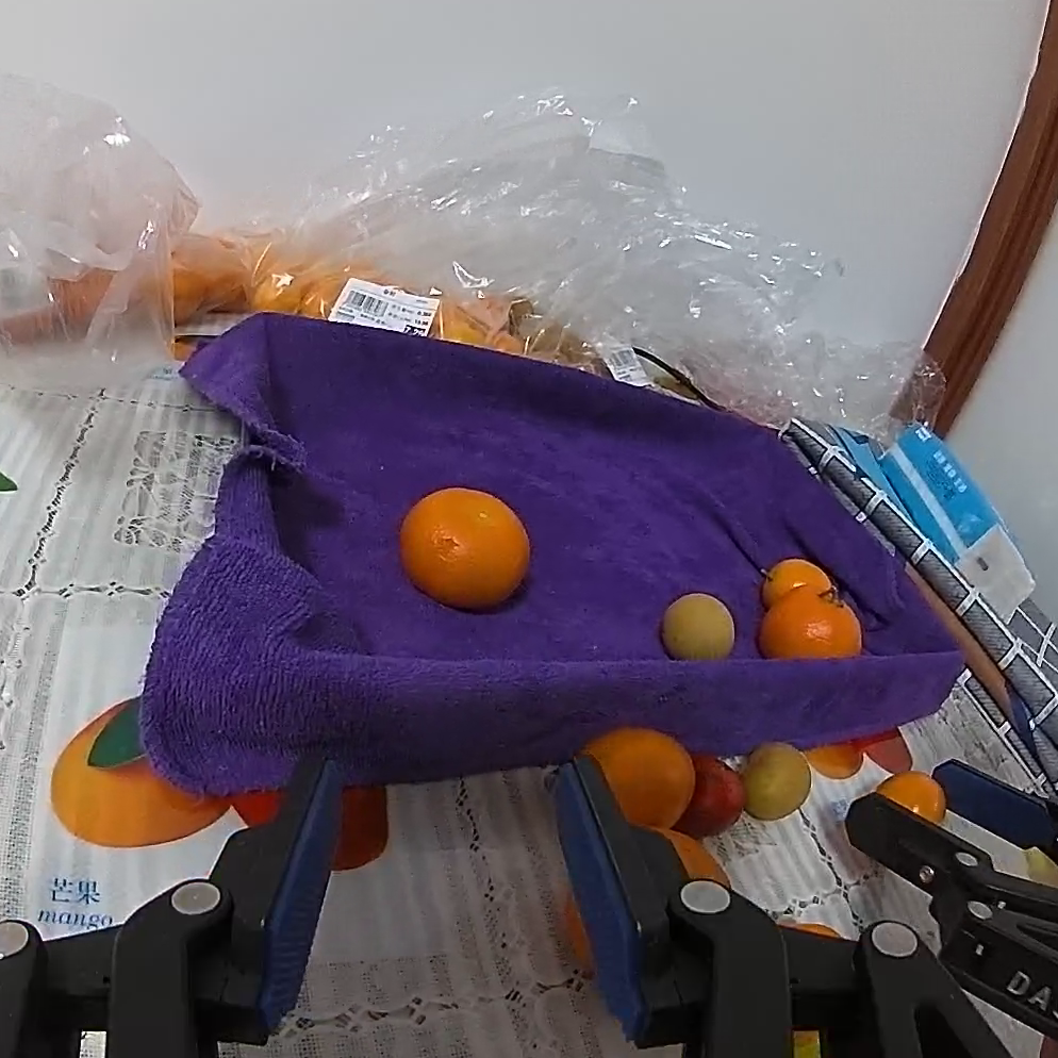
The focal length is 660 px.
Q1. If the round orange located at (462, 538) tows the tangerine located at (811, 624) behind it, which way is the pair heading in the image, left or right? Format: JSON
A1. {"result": "left"}

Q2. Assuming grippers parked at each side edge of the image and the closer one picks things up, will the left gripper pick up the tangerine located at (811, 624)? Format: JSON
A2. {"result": "no"}

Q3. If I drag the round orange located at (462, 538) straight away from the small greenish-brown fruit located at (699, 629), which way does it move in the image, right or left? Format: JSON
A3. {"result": "left"}

